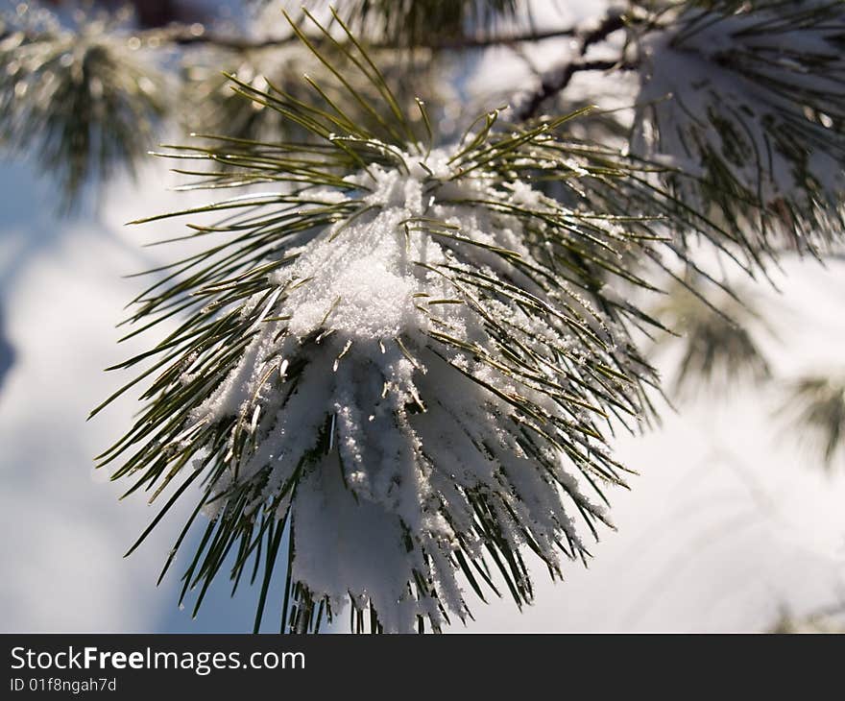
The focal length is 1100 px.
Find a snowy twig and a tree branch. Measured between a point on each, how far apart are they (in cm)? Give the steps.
Snowy twig: pixel (574, 67), depth ~ 35.7 cm
Tree branch: pixel (261, 44), depth ~ 55.0 cm
Difference across the image ~ 14.4 cm
Depth difference = 55.0 - 35.7 = 19.3 cm
Distance = sqrt(difference across the image**2 + depth difference**2) = sqrt(14.4**2 + 19.3**2) = 24.1 cm
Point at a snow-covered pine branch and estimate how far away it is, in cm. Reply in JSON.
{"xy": [395, 359], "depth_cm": 24.0}
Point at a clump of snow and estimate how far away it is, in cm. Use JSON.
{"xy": [407, 397], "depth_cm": 23.7}
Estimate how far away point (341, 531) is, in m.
0.239
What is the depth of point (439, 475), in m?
0.244
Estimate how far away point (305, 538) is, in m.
0.237
